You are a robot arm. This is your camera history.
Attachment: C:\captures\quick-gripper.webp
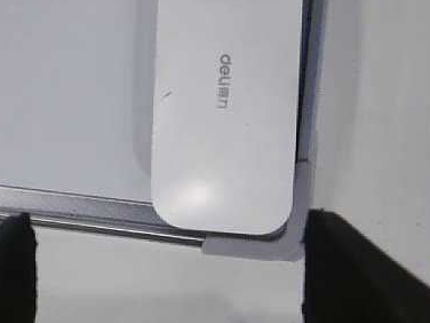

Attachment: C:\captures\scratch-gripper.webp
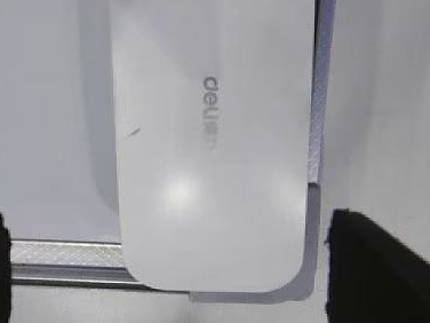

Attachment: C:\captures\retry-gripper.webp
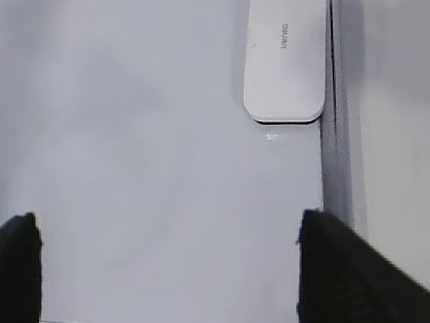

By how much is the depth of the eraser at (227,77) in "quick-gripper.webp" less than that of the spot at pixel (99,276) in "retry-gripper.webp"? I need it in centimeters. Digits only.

18

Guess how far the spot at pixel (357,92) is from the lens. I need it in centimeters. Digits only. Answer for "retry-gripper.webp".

45

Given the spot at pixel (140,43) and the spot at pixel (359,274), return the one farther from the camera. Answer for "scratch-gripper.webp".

spot at pixel (140,43)

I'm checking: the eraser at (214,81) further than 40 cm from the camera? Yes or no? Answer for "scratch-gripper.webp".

No

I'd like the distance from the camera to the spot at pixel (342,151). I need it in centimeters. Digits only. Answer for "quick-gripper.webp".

28

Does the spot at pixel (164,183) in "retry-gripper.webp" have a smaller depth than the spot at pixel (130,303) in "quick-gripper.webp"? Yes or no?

No

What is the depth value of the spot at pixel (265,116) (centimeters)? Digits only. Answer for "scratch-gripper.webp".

18

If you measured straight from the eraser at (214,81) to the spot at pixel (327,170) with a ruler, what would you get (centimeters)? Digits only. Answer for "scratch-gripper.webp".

7

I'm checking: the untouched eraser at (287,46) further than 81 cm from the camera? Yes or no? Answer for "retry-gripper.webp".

No

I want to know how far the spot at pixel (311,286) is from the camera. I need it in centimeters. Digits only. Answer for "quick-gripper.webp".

12

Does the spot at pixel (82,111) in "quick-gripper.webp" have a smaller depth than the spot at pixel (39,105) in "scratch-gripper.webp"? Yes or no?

No

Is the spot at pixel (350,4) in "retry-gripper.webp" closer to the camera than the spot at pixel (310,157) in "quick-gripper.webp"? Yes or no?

No

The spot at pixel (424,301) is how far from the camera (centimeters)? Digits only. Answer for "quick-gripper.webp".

9

